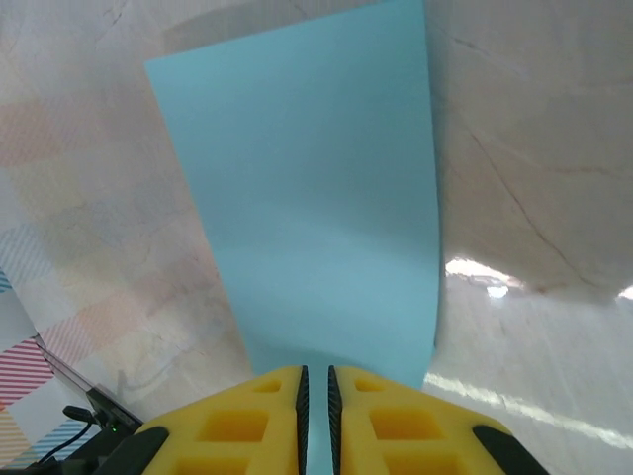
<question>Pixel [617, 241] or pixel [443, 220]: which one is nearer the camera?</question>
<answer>pixel [617, 241]</answer>
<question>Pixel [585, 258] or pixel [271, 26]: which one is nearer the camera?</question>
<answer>pixel [585, 258]</answer>
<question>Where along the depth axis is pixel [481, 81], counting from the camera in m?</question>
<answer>0.085</answer>
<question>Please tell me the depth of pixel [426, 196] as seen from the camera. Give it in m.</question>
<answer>0.104</answer>
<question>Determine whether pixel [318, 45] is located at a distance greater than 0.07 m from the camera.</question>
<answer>yes</answer>
